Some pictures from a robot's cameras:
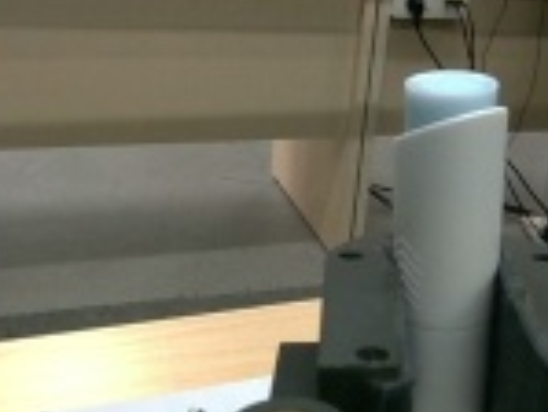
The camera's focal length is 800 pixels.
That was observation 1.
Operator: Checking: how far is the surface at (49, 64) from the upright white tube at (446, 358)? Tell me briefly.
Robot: Just about 1.57 meters.
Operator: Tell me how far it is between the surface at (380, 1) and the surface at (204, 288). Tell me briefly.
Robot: Just about 0.74 meters.
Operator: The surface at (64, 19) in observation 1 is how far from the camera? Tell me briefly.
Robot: Close to 1.54 meters.
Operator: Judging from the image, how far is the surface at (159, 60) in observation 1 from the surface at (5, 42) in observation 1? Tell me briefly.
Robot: Best guess: 0.28 meters.
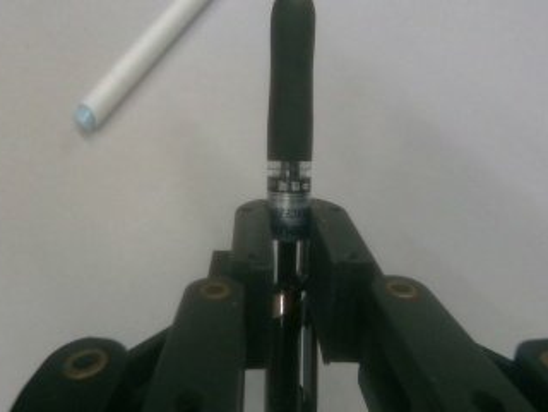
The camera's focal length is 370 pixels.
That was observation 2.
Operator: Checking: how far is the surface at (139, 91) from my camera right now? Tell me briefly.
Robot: That's 0.18 meters.
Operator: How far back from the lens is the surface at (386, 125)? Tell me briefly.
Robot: I'd say 0.18 meters.
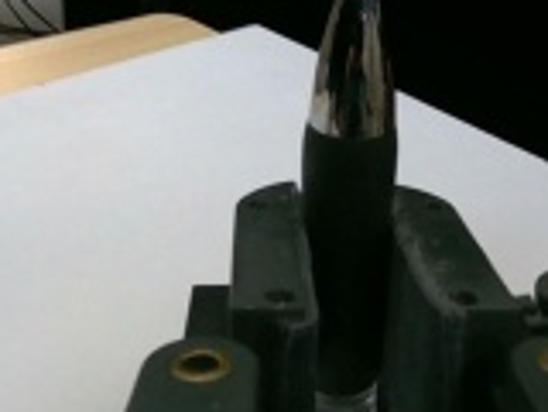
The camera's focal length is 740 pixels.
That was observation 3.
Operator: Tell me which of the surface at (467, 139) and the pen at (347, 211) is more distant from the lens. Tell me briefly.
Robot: The surface at (467, 139) is further.
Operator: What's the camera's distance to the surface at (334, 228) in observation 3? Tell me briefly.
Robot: Roughly 0.10 meters from the viewpoint.
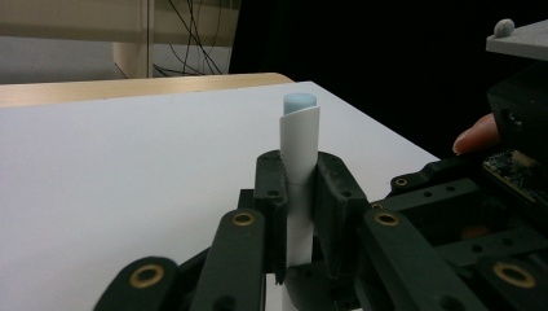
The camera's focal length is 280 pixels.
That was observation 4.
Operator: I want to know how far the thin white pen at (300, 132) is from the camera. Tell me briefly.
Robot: About 0.09 meters.
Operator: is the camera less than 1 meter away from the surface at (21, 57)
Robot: Nope
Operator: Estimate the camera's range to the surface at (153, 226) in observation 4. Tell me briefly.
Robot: Estimated at 0.22 meters.
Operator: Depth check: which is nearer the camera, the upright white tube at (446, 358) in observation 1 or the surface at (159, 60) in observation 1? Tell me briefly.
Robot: Should be the upright white tube at (446, 358) in observation 1.
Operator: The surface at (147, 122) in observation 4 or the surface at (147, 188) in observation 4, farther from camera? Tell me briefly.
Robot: It would be the surface at (147, 122) in observation 4.
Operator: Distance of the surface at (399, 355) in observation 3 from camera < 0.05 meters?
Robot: Nope
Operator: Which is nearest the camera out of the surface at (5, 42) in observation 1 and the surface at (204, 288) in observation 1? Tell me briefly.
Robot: I'd say the surface at (5, 42) in observation 1.
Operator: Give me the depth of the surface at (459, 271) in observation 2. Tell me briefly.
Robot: Depth: 0.16 meters.
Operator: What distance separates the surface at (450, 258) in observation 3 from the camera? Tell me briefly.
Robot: 0.09 meters, roughly.
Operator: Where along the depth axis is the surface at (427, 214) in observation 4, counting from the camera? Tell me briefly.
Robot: I'd say 0.12 meters.
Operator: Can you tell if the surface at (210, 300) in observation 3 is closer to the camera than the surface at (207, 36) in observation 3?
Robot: Yep
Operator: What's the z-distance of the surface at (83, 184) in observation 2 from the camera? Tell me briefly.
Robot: Estimated at 0.17 meters.
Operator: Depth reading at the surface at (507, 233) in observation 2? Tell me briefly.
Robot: I'd estimate 0.17 meters.
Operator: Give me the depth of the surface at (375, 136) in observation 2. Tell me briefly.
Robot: That's 0.18 meters.
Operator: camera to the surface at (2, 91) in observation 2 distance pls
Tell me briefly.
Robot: 0.18 meters or so.
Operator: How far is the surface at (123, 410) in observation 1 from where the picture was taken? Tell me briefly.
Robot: Roughly 0.40 meters.
